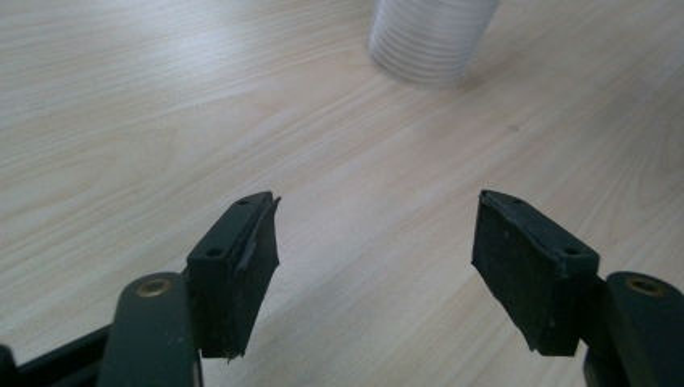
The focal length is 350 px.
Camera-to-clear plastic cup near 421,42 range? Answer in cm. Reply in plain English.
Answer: 20.4 cm.
